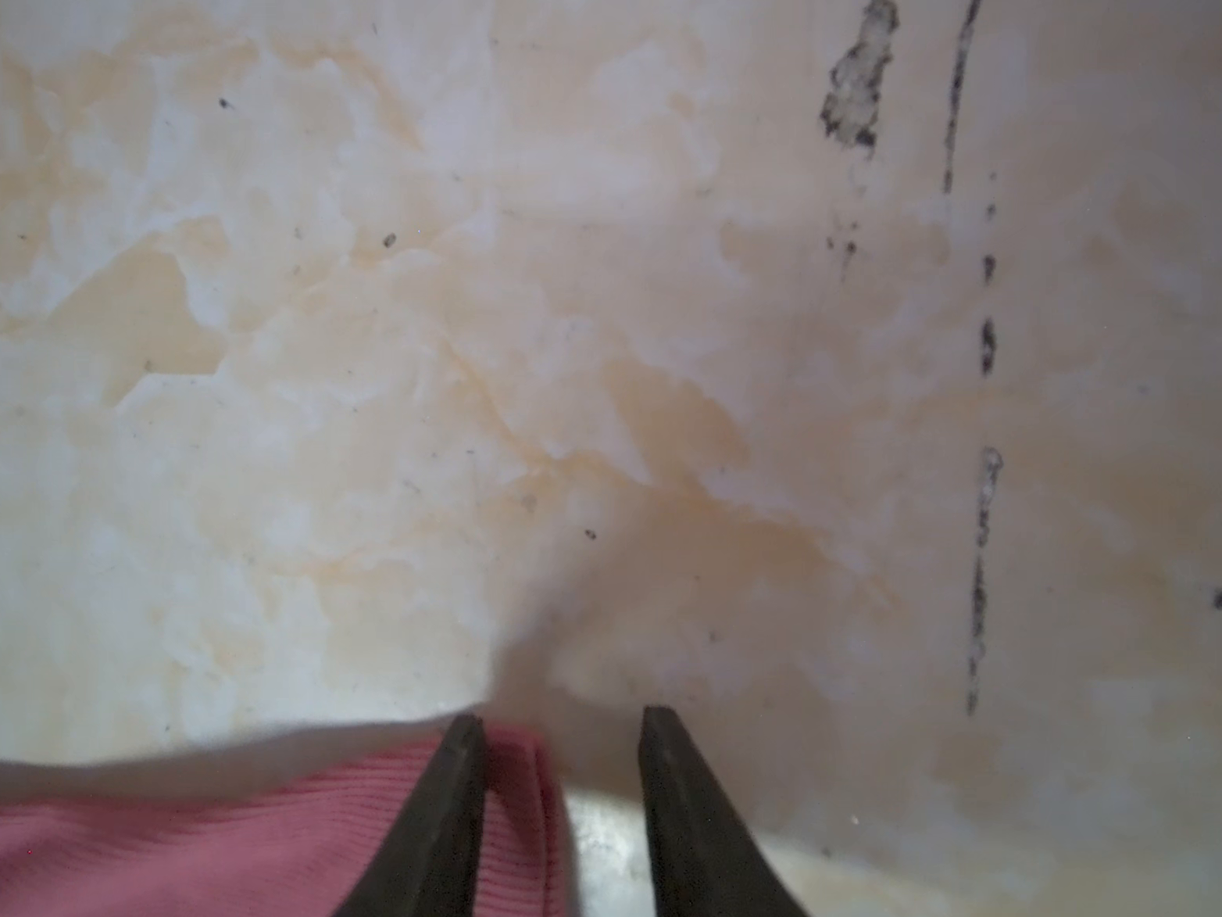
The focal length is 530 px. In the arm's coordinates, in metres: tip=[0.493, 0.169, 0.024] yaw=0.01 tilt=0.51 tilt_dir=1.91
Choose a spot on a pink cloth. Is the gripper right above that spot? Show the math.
Pink cloth: pixel (7, 881)
Spot straight below the gripper: (561, 740)
Offset right in the image ~ -0.124 m
Offset up in the image ~ -0.036 m
Image right, in the arm's axes = (cos(yaw), sin(yaw)) = (cos(0.01), sin(0.01)) = (1.000, 0.010)
Image up, in the arm's axes = (-sin(yaw), cos(yaw)) = (-0.010, 1.000)
Move = offset right * image right + offset up * image up = -0.124 * (1.000, 0.010) + (-0.036) * (-0.010, 1.000) = (-0.124, -0.037) m
New position = tip + move = (0.493, 0.169) + (-0.124, -0.037) = (0.369, 0.132) m
Distance to move = sqrt((-0.124)**2 + (-0.037)**2) = 0.129 m
Lined up (within 0.02 m)? 0.129 >= 0.02, so no
